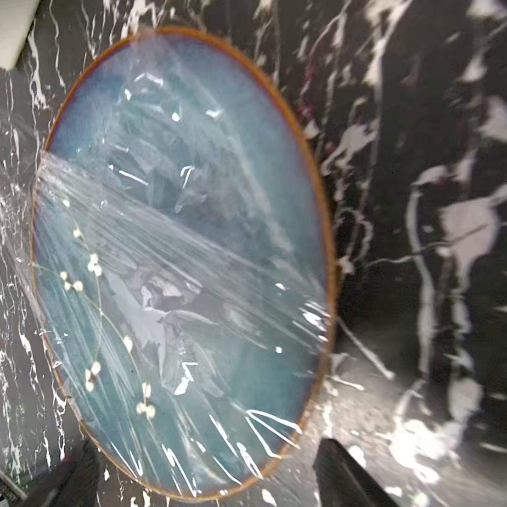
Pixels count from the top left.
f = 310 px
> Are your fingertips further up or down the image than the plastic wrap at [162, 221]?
down
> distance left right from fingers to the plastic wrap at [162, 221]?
left by 0.027 m
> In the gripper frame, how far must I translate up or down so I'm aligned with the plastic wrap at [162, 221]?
up by 0.039 m
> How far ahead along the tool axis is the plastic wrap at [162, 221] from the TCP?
0.102 m
